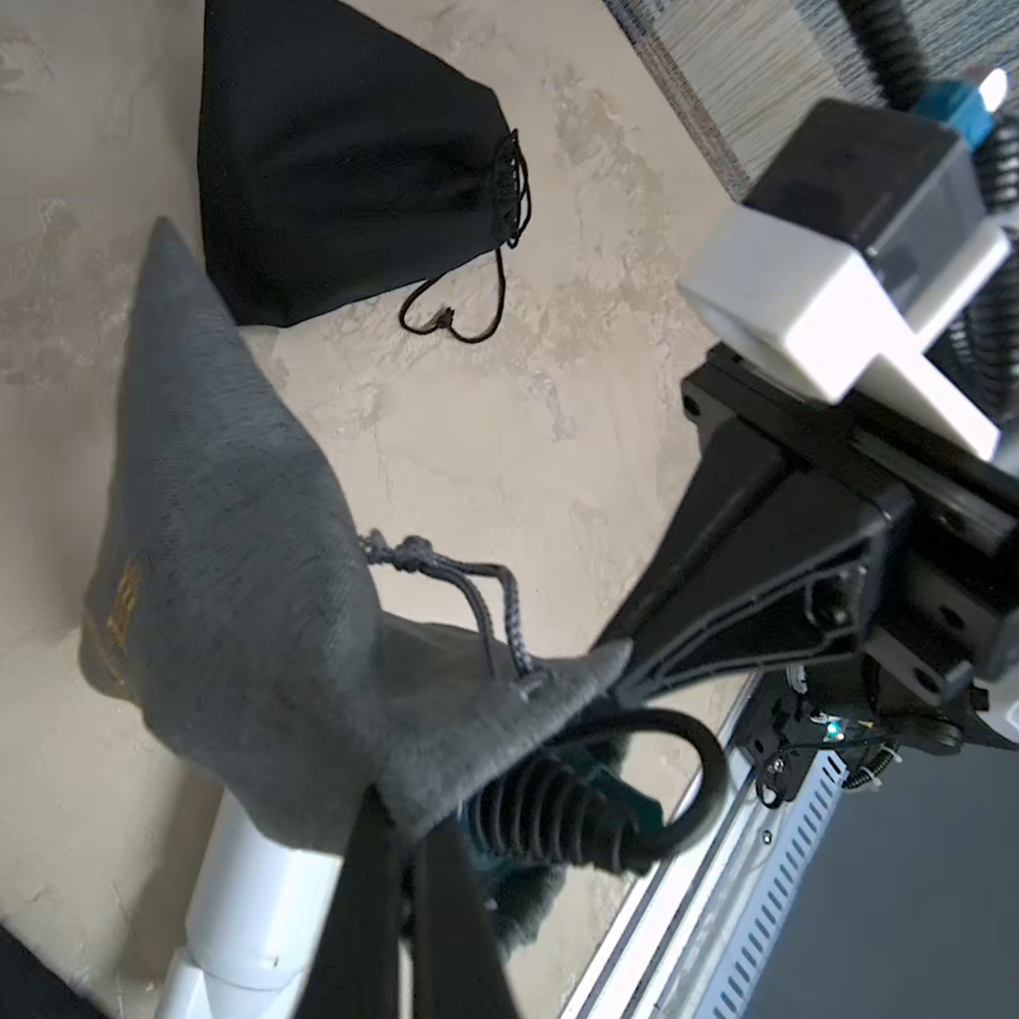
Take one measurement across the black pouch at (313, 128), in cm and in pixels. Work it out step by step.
True size ~ 19.3 cm
Endpoints: (200, 125), (515, 135)
Size in pixels = sqrt((515 - 200)**2 + (135 - 125)**2) = 315 px
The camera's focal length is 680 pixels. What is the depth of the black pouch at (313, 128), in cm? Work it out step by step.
Distance = focal length * true size / size in pixels = 680 * 19.3 / 315 = 41.7 cm
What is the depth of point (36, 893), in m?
0.331
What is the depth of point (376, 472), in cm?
44.3
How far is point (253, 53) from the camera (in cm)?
36.4
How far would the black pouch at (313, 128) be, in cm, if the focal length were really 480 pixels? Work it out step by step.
Distance = focal length * true size / size in pixels = 480 * 19.3 / 315 = 29.4 cm
